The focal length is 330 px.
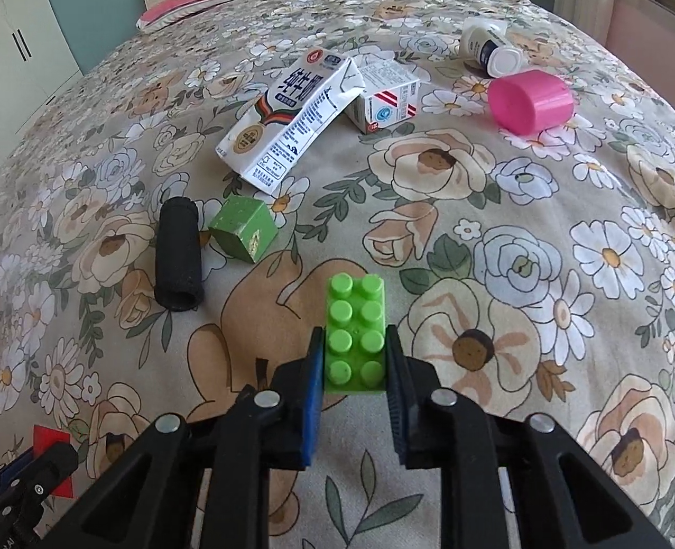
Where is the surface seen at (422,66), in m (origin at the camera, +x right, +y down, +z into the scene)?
(0.097, -0.243, 0.315)

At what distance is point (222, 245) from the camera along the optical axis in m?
0.203

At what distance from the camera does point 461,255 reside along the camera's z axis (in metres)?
0.172

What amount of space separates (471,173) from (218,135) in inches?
9.35

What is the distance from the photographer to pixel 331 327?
11.3 centimetres

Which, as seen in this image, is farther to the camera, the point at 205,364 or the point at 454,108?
the point at 454,108

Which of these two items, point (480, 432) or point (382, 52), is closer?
point (480, 432)

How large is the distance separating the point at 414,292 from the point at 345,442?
0.273 ft

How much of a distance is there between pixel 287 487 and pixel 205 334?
0.329ft

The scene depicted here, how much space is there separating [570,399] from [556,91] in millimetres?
241

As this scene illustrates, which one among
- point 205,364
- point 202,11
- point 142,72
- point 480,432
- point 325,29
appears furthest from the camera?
point 202,11

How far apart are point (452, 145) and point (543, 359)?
172 mm

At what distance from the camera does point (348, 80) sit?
0.688 feet

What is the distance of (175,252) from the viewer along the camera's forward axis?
0.192 m

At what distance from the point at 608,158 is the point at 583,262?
0.136 meters

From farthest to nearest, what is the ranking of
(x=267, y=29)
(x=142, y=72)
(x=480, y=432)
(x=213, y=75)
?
(x=142, y=72) > (x=267, y=29) > (x=213, y=75) > (x=480, y=432)

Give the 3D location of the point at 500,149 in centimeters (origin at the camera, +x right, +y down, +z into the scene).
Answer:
(12.6, -9.6, 21.5)

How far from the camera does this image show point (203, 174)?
0.262 meters

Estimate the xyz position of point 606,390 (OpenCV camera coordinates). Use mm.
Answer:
(139, 63, 118)

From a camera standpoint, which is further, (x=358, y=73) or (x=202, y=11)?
(x=202, y=11)

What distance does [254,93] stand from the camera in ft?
1.061

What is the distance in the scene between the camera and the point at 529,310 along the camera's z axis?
14.8 centimetres

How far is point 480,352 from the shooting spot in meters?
0.143
